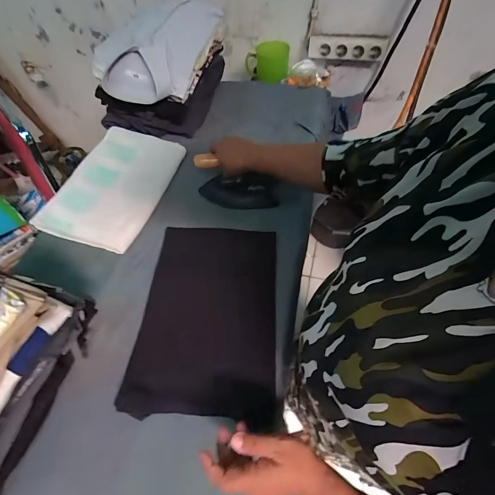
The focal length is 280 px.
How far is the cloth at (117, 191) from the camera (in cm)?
68.4
